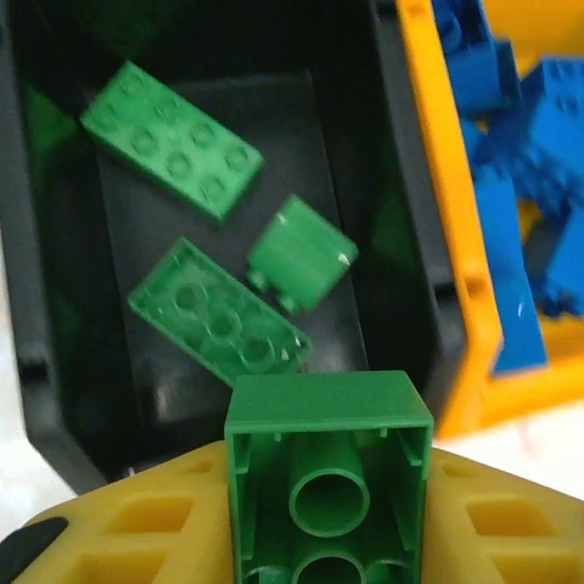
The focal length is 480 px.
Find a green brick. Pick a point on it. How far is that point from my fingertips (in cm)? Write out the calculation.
Where the fingertips would meet: pixel (328, 470), depth: about 9.4 cm
Green brick: pixel (190, 298), depth: about 18.1 cm
Ahead = object depth - fingertip depth = 18.1 - 9.4 = 8.7 cm
Right of the fingertips: about -5.1 cm
Down from the fingertips: about -3.3 cm
Distance = sqrt(ahead^2 + right^2 + down^2) = sqrt(8.7^2 + (-5.1)^2 + (-3.3)^2) = 10.6 cm
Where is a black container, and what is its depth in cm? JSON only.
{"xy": [305, 78], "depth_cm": 21.9}
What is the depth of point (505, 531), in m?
0.07
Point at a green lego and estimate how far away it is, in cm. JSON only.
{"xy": [327, 449], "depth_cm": 7.8}
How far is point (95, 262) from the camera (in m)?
0.17
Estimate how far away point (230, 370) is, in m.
0.18
